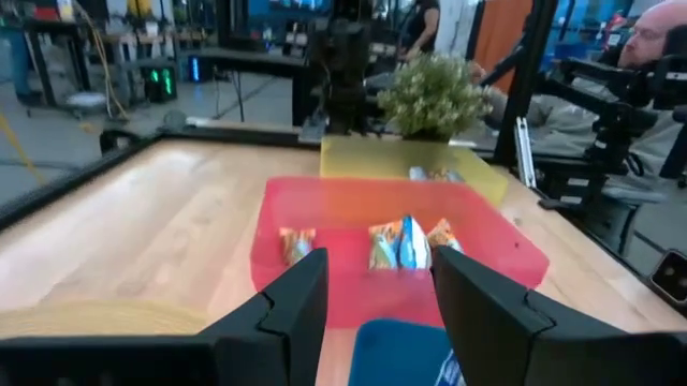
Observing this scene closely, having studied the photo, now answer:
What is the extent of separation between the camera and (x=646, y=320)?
332 mm

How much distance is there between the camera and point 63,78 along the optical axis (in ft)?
11.367

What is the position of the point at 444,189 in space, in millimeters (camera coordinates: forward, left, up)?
(419, -119, 9)

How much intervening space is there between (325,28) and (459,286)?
0.476 metres

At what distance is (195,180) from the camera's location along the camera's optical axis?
0.561 meters

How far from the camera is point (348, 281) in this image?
10.45 inches

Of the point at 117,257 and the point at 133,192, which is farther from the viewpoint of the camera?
the point at 133,192

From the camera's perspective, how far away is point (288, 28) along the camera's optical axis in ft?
1.810

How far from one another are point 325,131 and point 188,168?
292 millimetres

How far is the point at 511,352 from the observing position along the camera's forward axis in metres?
0.065

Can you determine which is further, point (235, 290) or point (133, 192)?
point (133, 192)

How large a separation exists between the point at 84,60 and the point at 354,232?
13.394 feet

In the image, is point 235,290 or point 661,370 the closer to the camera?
point 661,370

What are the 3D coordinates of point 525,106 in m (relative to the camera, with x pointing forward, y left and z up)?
(0.699, -0.363, 0.183)

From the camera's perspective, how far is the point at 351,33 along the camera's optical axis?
1.601ft

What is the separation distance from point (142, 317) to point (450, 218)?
341 millimetres

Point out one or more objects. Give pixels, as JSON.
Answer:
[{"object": "person", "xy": [644, 48]}]

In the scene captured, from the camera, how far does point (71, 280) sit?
33.2 cm
